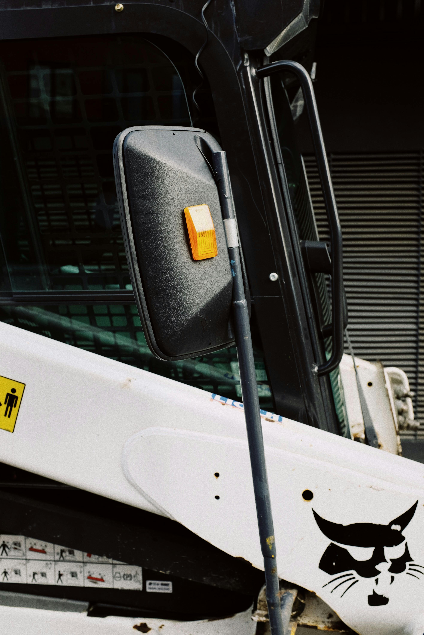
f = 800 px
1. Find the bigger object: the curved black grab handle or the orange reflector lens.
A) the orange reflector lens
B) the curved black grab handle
B
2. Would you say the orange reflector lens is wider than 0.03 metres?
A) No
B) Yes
B
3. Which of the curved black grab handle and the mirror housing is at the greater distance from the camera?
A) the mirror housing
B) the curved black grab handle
B
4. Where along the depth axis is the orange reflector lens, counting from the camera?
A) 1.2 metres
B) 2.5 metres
A
